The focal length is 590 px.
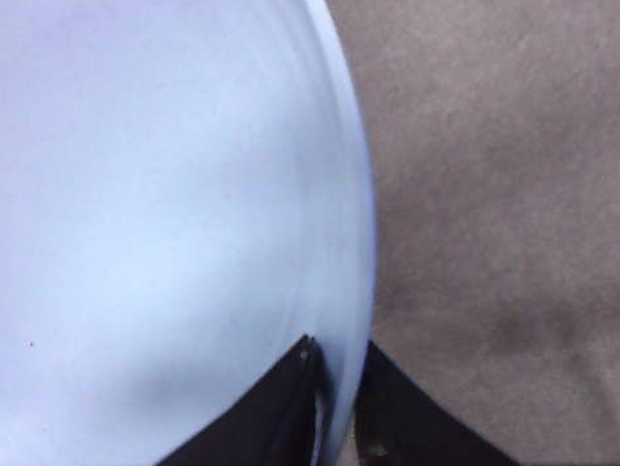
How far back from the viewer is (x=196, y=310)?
16.3 cm

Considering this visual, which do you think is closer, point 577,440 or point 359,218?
point 359,218

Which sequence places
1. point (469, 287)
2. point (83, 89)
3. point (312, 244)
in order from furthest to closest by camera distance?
point (469, 287), point (83, 89), point (312, 244)

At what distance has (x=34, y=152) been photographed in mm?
176

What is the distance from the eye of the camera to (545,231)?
0.879 feet

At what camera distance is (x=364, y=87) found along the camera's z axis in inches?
12.83

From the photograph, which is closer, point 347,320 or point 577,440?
point 347,320

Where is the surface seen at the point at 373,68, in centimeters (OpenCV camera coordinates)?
(3.5, -8.9, 31.9)

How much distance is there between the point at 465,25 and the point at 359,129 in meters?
0.20

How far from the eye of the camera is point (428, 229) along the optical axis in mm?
308

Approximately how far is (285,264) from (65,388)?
3.51 inches

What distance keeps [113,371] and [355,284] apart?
0.335ft

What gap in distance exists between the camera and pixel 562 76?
255 mm

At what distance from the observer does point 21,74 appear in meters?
0.17

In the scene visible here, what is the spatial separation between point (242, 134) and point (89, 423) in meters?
0.10

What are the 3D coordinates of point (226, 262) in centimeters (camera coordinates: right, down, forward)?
(-2.2, 0.8, 15.6)

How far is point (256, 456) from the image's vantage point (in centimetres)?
8.2

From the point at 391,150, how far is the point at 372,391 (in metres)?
0.23

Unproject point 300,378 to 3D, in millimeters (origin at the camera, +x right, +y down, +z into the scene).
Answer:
(-2, 27, 109)

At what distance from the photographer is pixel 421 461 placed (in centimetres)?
8.0

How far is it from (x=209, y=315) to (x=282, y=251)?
0.100 ft

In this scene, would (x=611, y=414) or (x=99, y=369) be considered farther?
(x=611, y=414)

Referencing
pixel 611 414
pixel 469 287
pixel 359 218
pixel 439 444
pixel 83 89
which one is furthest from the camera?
pixel 469 287
